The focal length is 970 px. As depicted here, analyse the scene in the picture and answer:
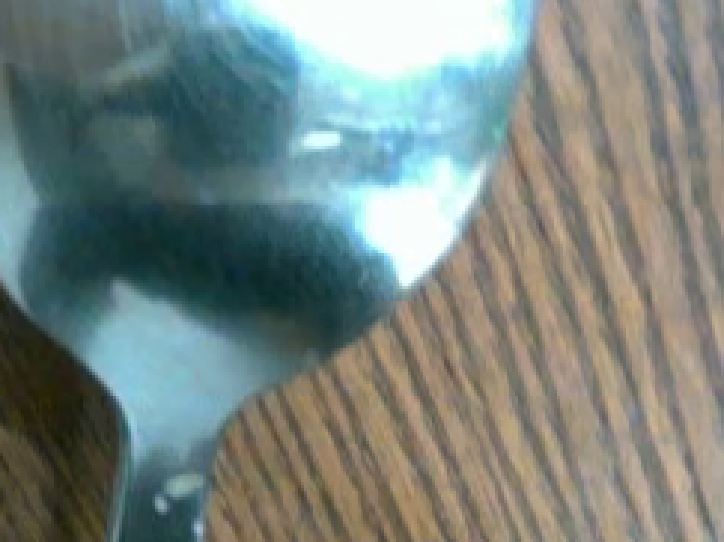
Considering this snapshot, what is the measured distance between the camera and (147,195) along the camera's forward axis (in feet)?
0.229

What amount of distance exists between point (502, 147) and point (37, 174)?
39 millimetres

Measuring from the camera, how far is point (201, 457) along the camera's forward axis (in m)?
0.079

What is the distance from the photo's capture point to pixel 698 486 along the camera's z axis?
96 mm

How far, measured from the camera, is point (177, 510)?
82 mm

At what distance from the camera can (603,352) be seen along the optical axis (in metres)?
0.091

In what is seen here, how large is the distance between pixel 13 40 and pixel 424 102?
3.0cm

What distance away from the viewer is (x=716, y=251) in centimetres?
9.1

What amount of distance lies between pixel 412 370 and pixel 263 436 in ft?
0.048

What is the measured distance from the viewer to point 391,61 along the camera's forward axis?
0.073 metres

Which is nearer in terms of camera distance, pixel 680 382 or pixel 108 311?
pixel 108 311

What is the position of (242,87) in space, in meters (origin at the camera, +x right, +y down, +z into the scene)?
(-0.009, -0.013, 0.070)

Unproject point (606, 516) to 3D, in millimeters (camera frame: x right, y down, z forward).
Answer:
(23, 23, 95)

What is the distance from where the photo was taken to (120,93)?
0.225 ft

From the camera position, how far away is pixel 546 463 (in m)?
0.093

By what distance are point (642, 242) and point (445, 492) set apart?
2.8 centimetres

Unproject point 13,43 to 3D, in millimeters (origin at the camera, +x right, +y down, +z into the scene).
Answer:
(-25, -17, 69)

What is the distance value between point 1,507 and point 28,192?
33 millimetres

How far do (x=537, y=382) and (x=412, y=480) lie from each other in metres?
0.014
